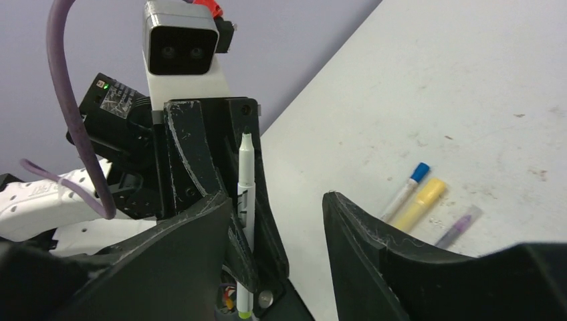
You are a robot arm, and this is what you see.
[request] If the yellow marker at (428, 195) had to be moved to sit on the centre marker, should it go left or right?
A: right B: left
[reply] B
[request] If a grasp were aimed at the exact centre of this view, on which side of the yellow marker at (428, 195) would the gripper close, right or left?
A: right B: left
[reply] B
